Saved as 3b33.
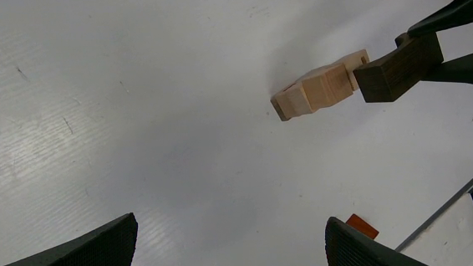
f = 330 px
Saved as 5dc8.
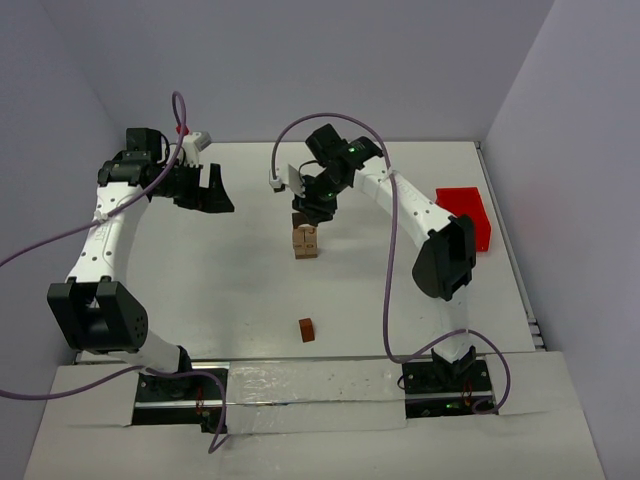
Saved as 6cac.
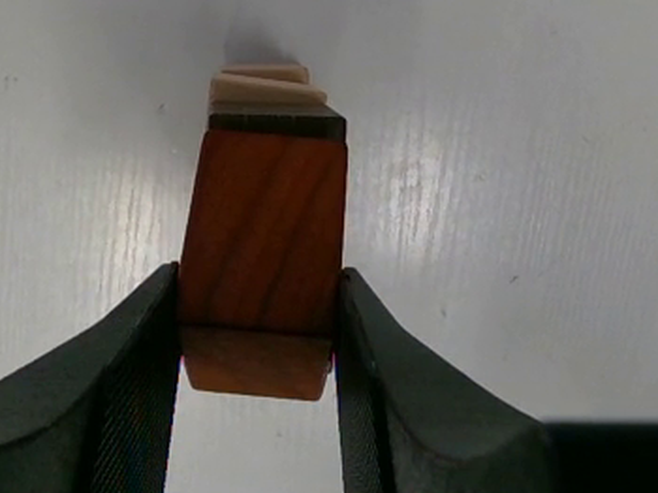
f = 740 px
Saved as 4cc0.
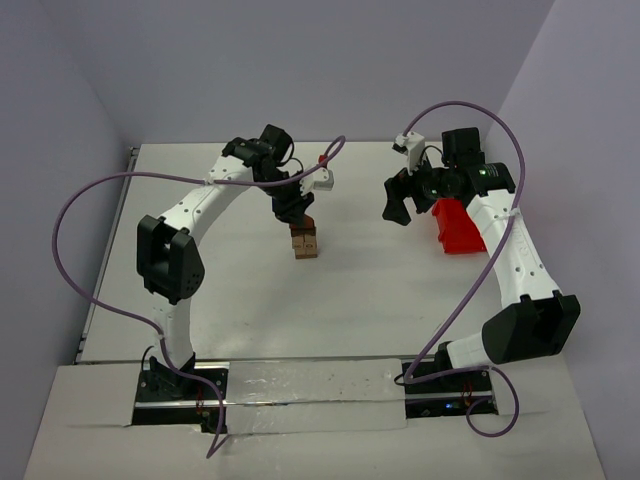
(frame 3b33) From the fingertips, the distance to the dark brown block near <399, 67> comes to 18.0 centimetres.
